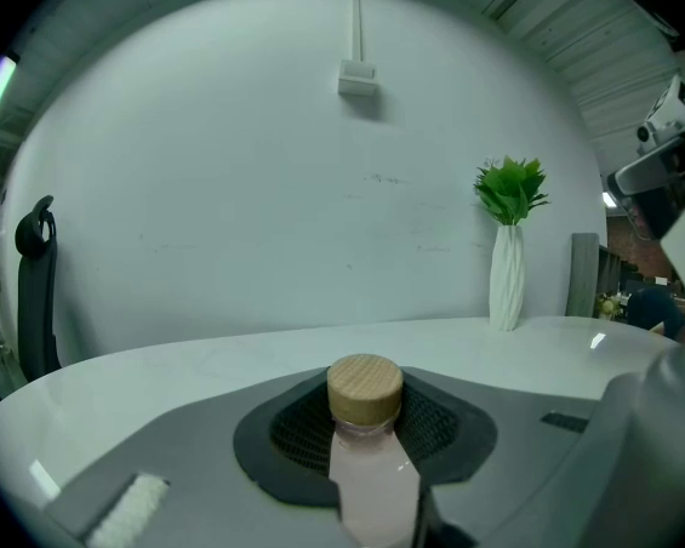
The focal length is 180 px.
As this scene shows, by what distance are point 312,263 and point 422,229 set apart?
0.827 ft

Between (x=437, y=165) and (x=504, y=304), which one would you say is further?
(x=437, y=165)

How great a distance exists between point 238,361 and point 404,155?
0.510 meters

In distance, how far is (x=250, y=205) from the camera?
0.341 m

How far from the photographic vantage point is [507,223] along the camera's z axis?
0.281 meters

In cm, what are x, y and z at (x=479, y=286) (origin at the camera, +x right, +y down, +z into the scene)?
(36.4, 3.2, 41.0)

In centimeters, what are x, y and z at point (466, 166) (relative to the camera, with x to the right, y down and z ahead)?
(31.5, -28.5, 37.6)

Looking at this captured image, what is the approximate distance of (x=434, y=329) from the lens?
33.9cm

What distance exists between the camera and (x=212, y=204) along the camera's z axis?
0.332 m

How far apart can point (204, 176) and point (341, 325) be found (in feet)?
1.442

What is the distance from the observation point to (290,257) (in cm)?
35.9

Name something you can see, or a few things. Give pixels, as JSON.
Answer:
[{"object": "small bottle", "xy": [371, 480]}]

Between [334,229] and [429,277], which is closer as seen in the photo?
[334,229]

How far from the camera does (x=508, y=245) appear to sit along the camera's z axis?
0.267m

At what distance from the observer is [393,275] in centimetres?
38.3

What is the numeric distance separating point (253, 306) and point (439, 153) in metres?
0.553

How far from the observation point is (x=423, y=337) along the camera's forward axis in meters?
0.311

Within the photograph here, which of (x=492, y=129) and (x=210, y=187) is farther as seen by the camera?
(x=492, y=129)
